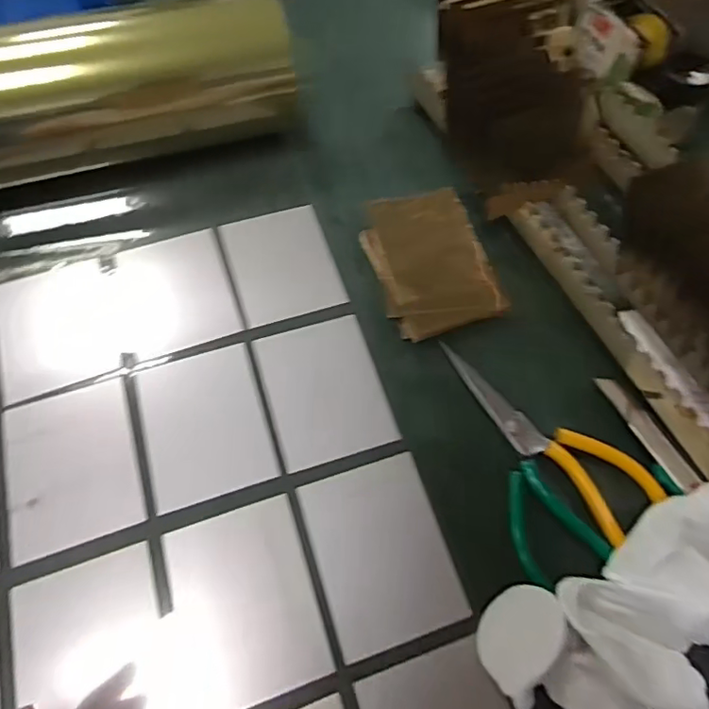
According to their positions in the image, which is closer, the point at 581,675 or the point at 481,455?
the point at 581,675

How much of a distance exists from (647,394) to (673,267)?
0.088 metres

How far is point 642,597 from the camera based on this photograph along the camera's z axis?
332mm

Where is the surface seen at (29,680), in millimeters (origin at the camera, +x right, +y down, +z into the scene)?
(-184, 179, 330)

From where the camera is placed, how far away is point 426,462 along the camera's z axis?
392 mm

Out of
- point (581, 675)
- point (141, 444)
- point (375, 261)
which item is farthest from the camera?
point (375, 261)

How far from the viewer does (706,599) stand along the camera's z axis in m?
0.363

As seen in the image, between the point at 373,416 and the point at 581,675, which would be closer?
the point at 581,675

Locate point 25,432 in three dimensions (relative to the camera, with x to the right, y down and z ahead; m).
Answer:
(-0.221, 0.050, 0.368)

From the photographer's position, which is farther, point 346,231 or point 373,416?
point 346,231

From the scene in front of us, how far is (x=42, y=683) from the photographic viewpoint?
33.5 centimetres

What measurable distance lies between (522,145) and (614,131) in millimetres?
78

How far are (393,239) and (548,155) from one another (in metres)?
0.191

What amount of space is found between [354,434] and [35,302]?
0.258 metres

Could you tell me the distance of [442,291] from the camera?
1.401ft

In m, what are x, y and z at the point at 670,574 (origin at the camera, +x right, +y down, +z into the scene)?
(0.188, 0.127, 0.372)

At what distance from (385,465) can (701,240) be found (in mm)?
254

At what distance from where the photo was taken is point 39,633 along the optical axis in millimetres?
342

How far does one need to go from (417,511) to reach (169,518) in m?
0.161

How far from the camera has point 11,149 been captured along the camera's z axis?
438 millimetres

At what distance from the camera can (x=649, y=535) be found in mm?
374

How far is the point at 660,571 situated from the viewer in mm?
374

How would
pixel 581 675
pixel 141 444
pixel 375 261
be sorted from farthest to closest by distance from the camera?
pixel 375 261
pixel 141 444
pixel 581 675
